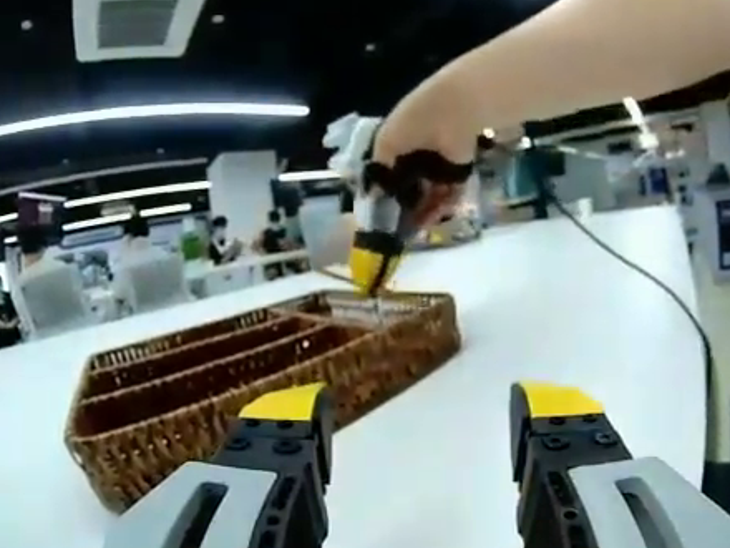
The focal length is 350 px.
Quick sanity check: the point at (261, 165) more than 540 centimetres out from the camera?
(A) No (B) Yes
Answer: (A)
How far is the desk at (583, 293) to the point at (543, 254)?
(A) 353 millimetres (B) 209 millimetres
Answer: (A)
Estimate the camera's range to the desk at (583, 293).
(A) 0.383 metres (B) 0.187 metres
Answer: (A)
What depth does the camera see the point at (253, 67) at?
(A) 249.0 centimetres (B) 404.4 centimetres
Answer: (A)
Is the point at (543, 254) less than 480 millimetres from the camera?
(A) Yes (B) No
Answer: (B)
